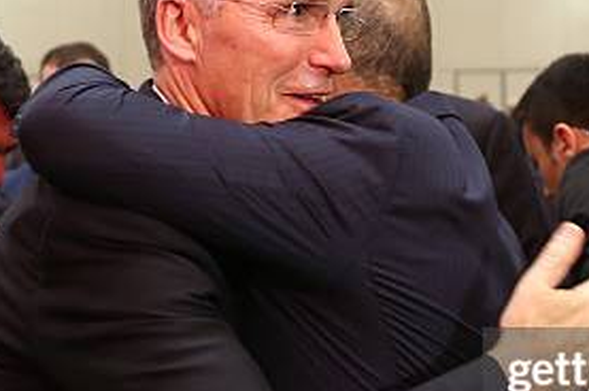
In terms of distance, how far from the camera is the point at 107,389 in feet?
5.07

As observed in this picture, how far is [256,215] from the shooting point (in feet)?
5.05

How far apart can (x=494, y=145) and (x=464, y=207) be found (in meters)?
1.73

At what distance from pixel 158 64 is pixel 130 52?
1315cm

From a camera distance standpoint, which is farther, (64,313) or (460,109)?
(460,109)

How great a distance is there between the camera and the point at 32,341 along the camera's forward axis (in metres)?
1.61

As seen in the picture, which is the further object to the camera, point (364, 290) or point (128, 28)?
point (128, 28)

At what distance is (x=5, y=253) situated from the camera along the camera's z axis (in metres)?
1.67

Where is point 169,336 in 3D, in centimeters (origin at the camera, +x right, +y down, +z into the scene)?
(-12, 14, 151)

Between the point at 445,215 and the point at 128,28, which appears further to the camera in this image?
the point at 128,28

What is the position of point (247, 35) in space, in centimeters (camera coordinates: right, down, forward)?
(-5, -17, 172)

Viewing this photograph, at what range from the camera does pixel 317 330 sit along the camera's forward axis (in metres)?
1.59

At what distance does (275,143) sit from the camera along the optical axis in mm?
1589

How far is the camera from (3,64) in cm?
313

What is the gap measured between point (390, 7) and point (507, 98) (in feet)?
38.8

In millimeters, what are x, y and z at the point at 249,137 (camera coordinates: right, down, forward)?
(-45, -59, 1590)

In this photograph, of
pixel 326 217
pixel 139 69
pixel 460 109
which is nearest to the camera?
pixel 326 217

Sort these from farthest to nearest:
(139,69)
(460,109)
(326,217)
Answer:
(139,69)
(460,109)
(326,217)

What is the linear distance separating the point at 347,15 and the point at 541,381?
62.4 inches

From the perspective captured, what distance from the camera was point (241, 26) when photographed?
172cm

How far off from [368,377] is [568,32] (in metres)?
13.6

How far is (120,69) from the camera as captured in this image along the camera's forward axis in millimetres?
14831

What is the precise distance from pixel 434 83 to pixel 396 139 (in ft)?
43.9
